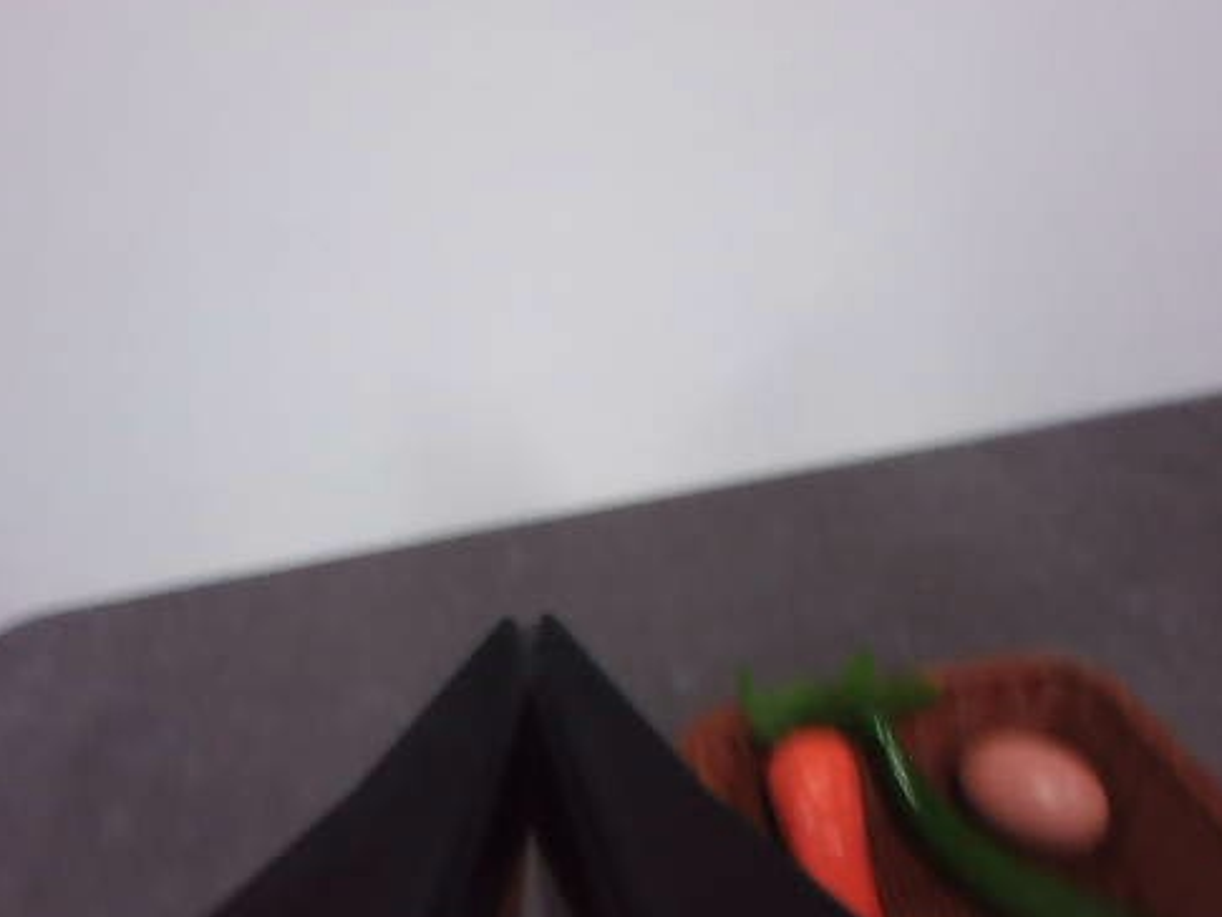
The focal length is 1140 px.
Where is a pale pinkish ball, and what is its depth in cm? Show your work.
Position in the image: (1034, 789)
Edges: (1008, 835), (1060, 743)
Apparent span = √((1060 - 1008)² + (835 - 743)²) = 106 px
True span ≈ 4.5 cm
Depth = focal length × true span / apparent span = 1140 × 4.5 / 106 = 48.4 cm
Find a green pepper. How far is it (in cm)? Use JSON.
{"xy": [1016, 888], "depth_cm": 44.4}
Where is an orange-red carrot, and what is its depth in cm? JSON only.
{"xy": [820, 812], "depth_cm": 45.7}
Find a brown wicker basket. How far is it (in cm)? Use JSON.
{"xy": [1167, 779], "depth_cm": 45.6}
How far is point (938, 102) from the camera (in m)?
0.743
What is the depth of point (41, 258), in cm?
70.0
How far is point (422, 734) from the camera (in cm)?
9.5
